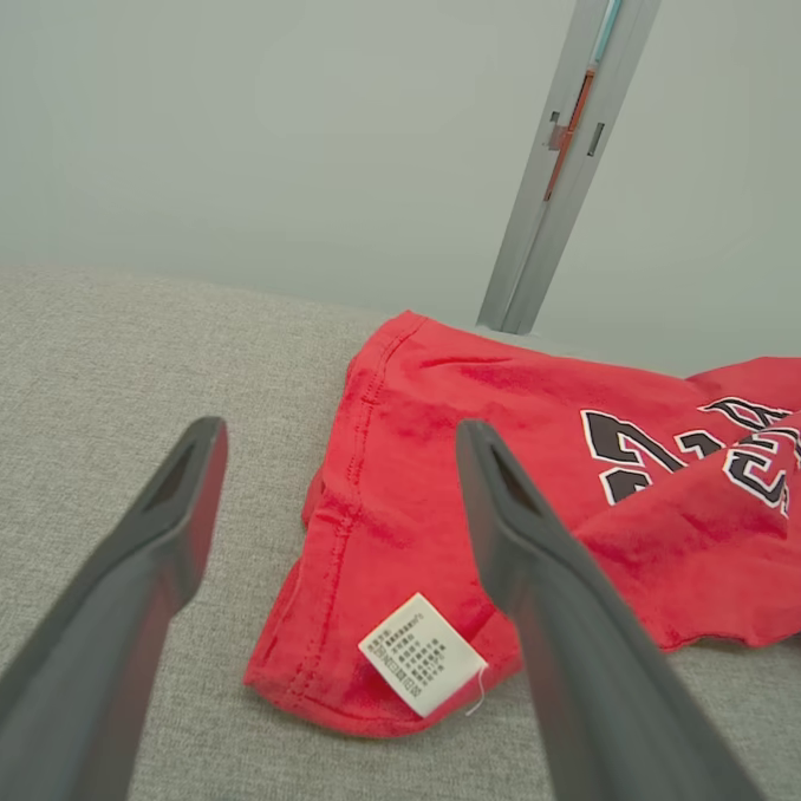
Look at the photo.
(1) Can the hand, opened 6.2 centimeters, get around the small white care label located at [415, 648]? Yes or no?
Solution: Yes
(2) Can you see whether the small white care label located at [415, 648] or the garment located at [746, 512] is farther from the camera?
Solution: The garment
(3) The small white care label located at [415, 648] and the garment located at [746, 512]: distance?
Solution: 7.5 inches
